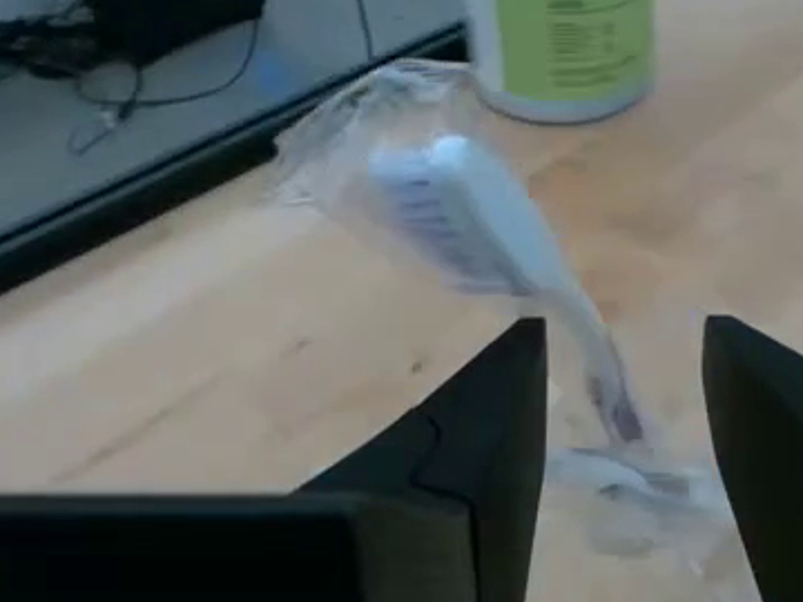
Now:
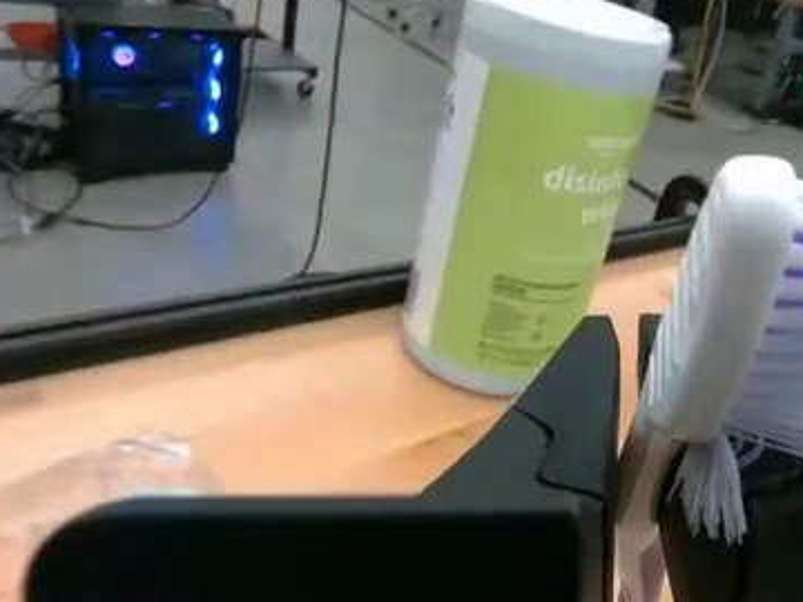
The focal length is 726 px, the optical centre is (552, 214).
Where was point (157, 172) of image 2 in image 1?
[200, 35]
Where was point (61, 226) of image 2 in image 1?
[138, 111]
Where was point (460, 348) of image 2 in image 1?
[535, 83]
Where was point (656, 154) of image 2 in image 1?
out of view
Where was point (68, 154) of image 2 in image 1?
[113, 44]
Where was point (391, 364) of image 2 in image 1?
[475, 120]
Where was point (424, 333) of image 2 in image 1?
[496, 78]
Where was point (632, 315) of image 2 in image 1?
[701, 11]
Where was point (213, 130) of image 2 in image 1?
out of view
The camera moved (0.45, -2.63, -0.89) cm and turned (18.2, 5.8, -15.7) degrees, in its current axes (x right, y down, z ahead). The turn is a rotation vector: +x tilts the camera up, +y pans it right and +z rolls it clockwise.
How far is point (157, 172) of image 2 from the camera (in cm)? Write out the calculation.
In image 1: (200, 35)
Lens distortion: small
Corrected for the turn = (200, 35) rotated by (-18.2, -5.8, 15.7) degrees = (156, 165)
Parallax in y = 165 − 172 = -7 px, too small to triangulate
Estimated depth ≈ 235.2 cm
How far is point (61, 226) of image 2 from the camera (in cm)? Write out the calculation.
In image 1: (138, 111)
Lens distortion: small
Corrected for the turn = (138, 111) rotated by (-18.2, -5.8, 15.7) degrees = (59, 217)
Parallax in y = 217 − 226 = -9 px, too small to triangulate
Estimated depth ≈ 197.1 cm
